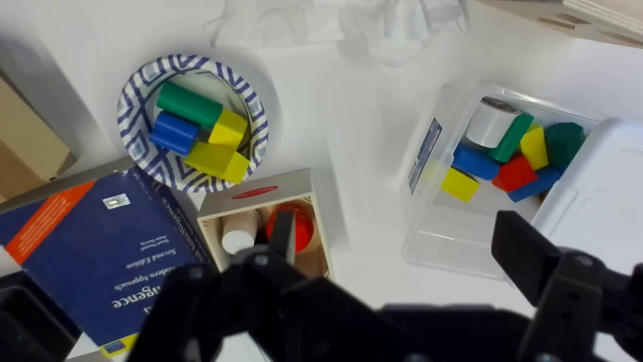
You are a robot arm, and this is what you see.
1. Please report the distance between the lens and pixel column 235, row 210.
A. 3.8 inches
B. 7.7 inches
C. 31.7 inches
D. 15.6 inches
D
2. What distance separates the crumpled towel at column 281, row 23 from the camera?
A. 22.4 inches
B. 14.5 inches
B
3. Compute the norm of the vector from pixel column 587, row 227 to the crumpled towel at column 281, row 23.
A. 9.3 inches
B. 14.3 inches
B
